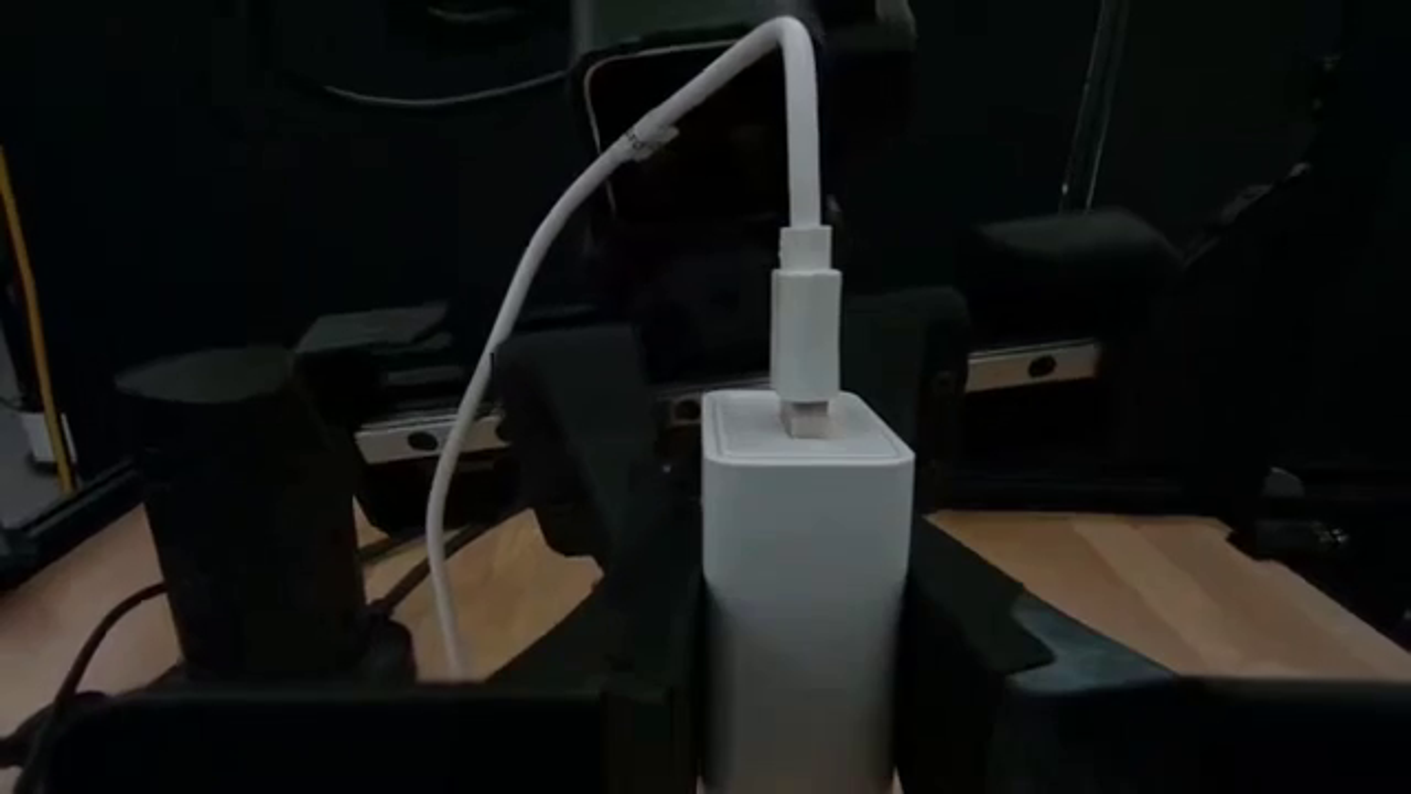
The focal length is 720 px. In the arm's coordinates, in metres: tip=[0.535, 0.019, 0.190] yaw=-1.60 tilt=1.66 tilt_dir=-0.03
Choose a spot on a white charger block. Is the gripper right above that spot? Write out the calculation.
White charger block: pixel (805, 585)
Going straight down, the gripper lands at: (777, 528)
Gap right in the picture ~ 0.000 m
Gap up in the picture ~ -0.031 m
Picture right, in the arm's axes = (cos(yaw), sin(yaw)) = (cos(-1.60), sin(-1.60)) = (-0.029, -1.000)
Picture up, in the arm's axes = (-sin(yaw), cos(yaw)) = (1.000, -0.029)
Move = gap right * picture right + gap up * picture up = 0.000 * (-0.029, -1.000) + (-0.031) * (1.000, -0.029) = (-0.031, 0.001) m
New position = tip + move = (0.535, 0.019) + (-0.031, 0.001) = (0.504, 0.020) m
Length of the move = sqrt((-0.031)**2 + 0.001**2) = 0.031 m
Lined up (within 0.02 m)? 0.031 >= 0.02, so no
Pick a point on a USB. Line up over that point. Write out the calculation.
USB: pixel (805, 331)
Going straight down, the gripper lands at: (777, 528)
Gap right in the picture ~ 0.000 m
Gap up in the picture ~ -0.018 m, ignoring height (the point only appears above the landing spot because of the viewpoint)
Picture right, in the arm's axes = (cos(yaw), sin(yaw)) = (cos(-1.60), sin(-1.60)) = (-0.029, -1.000)
Picture up, in the arm's axes = (-sin(yaw), cos(yaw)) = (1.000, -0.029)
Move = gap right * picture right + gap up * picture up = 0.000 * (-0.029, -1.000) + (-0.018) * (1.000, -0.029) = (-0.018, 0.001) m
New position = tip + move = (0.535, 0.019) + (-0.018, 0.001) = (0.517, 0.020) m
Length of the move = sqrt((-0.018)**2 + 0.001**2) = 0.018 m
Lined up to begin with (within 0.02 m)? 0.018 < 0.02, so yes
